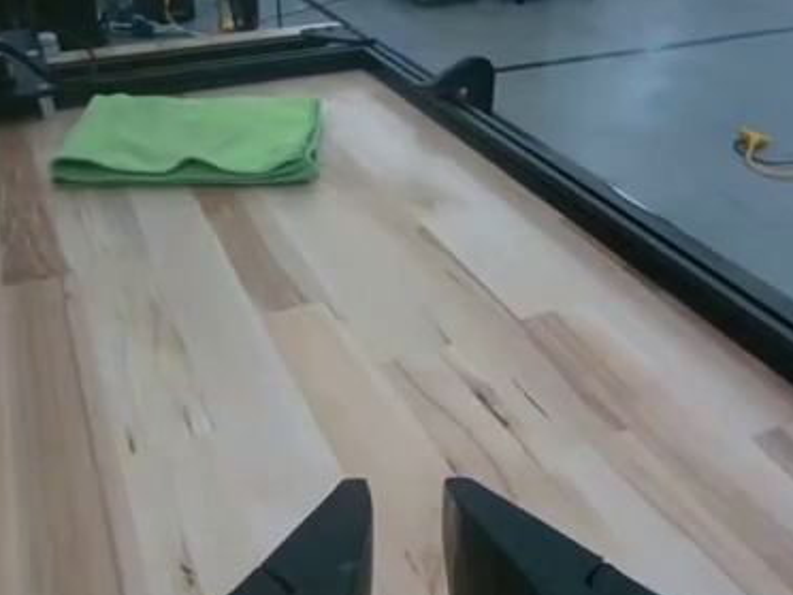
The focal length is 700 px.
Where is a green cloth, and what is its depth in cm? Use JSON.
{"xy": [146, 141], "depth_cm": 53.5}
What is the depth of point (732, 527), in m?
0.28
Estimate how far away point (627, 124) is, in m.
2.85
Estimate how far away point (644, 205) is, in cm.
233.3
